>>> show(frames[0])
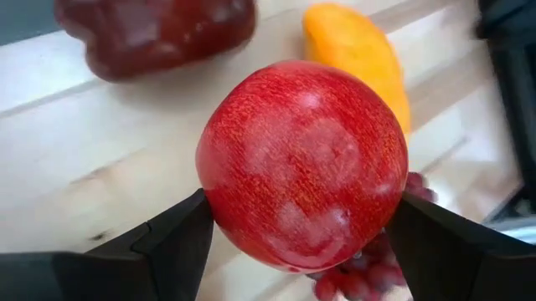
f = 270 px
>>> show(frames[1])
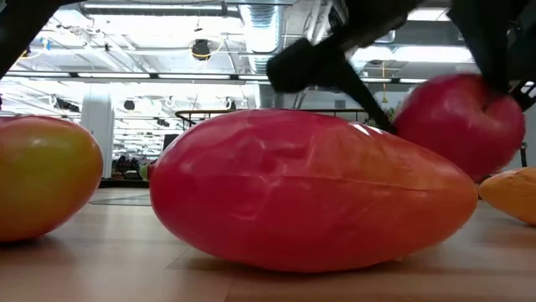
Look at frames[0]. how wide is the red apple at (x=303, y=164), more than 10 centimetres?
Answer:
No
